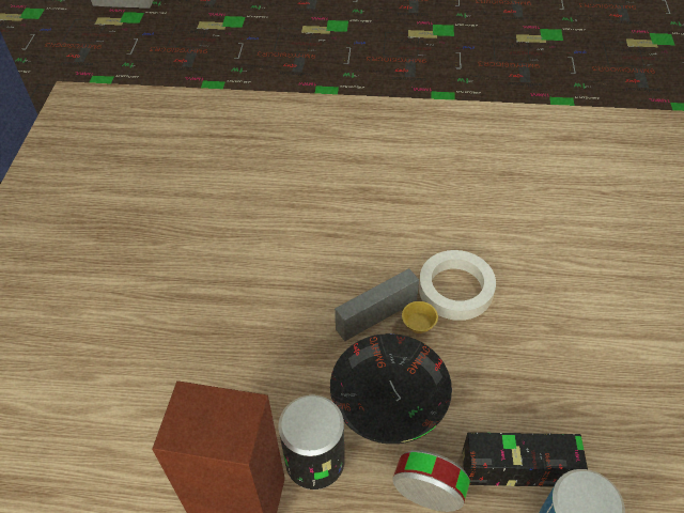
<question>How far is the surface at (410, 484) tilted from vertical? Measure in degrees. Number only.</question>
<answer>0</answer>
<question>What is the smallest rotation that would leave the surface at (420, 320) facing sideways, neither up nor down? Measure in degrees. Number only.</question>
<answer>89</answer>
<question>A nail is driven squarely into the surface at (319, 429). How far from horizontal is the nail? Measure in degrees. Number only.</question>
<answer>90</answer>
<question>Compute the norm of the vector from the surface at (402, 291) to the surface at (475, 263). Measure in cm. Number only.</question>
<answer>13.2</answer>
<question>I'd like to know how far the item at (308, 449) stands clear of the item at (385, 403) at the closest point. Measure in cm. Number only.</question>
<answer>0.4</answer>
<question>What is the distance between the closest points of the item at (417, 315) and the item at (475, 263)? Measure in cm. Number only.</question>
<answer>0.5</answer>
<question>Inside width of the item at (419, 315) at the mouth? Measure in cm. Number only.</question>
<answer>4.6</answer>
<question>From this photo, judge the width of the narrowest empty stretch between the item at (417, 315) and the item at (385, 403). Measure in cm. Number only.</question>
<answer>5.9</answer>
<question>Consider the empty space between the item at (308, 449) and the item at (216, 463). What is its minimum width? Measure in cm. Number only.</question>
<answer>0.5</answer>
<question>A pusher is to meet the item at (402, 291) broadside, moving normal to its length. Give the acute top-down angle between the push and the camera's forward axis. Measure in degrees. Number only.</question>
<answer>33</answer>
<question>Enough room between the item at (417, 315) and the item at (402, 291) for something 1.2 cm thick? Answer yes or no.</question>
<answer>no</answer>
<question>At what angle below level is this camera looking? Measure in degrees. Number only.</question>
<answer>51</answer>
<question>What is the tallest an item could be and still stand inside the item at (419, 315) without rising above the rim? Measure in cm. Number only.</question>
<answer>1.6</answer>
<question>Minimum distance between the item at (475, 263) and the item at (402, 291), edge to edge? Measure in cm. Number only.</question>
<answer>0.9</answer>
